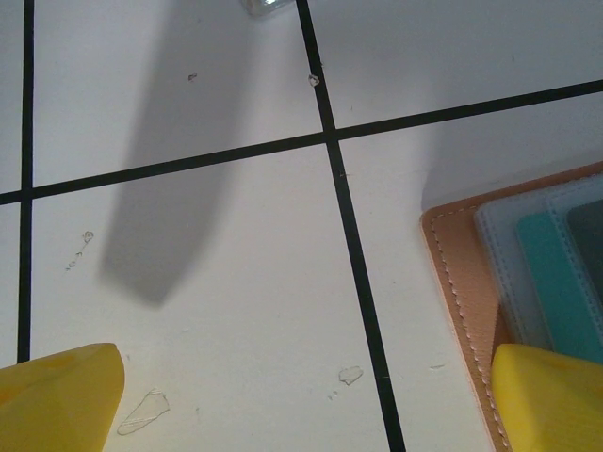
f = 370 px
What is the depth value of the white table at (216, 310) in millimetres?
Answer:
106 millimeters
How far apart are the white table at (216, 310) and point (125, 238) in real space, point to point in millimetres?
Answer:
36 millimeters
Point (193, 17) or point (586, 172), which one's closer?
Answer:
point (586, 172)
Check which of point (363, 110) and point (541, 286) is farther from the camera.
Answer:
point (363, 110)
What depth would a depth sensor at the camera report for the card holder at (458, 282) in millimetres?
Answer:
101 millimeters
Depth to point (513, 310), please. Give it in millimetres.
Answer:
97 millimeters
